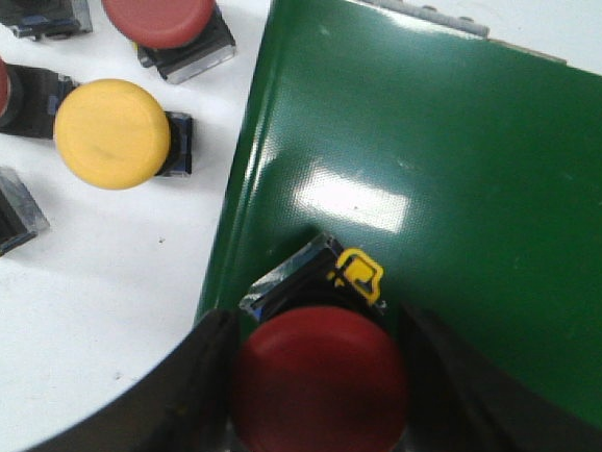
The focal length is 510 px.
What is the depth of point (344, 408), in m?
0.103
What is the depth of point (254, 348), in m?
0.105
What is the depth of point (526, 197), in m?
0.196
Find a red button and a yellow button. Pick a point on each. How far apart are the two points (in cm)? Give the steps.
Red button: at (154, 23), depth ≈ 17.6 cm
Yellow button: at (110, 127), depth ≈ 17.7 cm
Difference across the image ≈ 3.8 cm
Depth difference = 17.7 - 17.6 = 0.1 cm
Total distance = √(difference across the image² + depth difference²) = √(3.8² + 0.1²) = 3.8 cm
